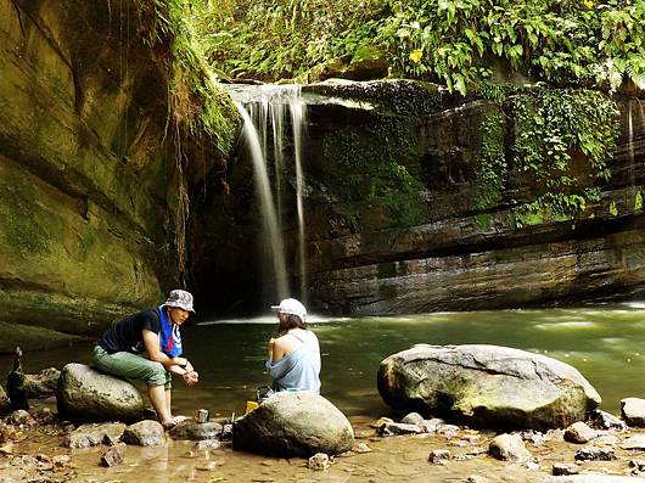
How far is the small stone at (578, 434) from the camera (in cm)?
463.7
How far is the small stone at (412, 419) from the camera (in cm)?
519.1
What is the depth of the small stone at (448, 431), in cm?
499.6
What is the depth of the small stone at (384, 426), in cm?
512.5
